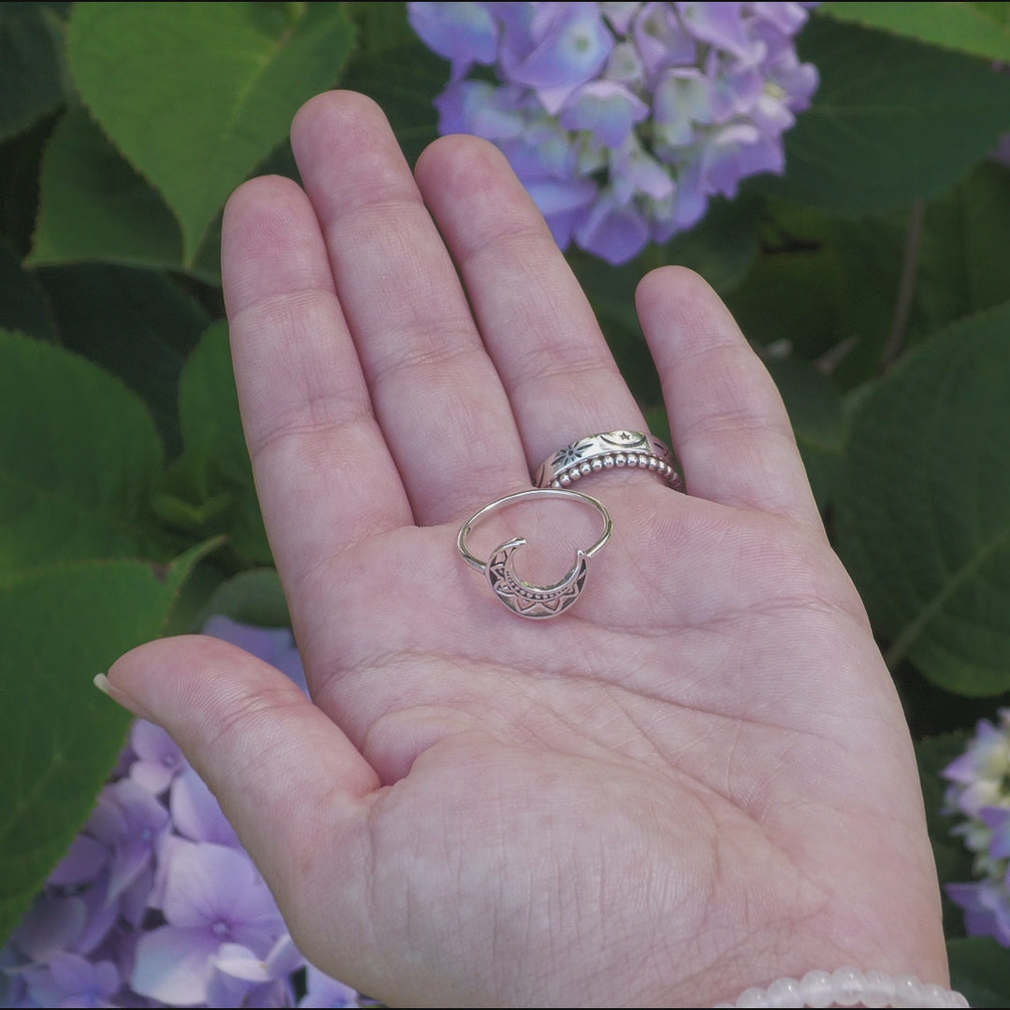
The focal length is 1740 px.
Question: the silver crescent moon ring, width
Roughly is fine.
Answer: About 2 centimeters.

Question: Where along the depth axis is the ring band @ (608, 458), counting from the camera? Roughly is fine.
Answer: About 26 centimeters.

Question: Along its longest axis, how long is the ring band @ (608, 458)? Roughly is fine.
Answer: About 2 centimeters.

